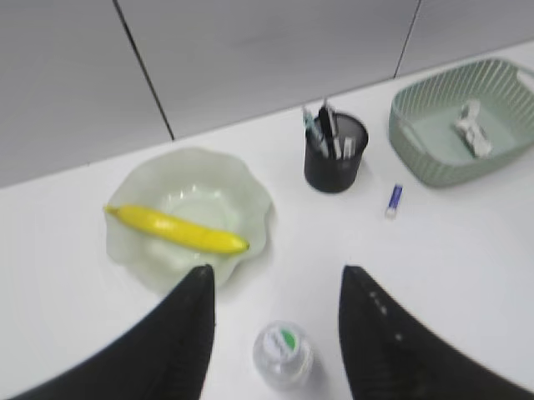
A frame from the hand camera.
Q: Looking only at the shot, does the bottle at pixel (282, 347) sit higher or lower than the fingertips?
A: Lower.
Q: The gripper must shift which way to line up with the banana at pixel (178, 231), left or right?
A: Left.
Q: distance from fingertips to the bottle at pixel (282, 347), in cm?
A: 24.5 cm.
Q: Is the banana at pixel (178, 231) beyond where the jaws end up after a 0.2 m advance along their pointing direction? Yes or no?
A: Yes.
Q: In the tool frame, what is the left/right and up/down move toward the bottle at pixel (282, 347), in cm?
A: Right by 0.9 cm; down by 17.7 cm.
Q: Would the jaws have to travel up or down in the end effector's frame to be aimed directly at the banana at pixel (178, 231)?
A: Down.
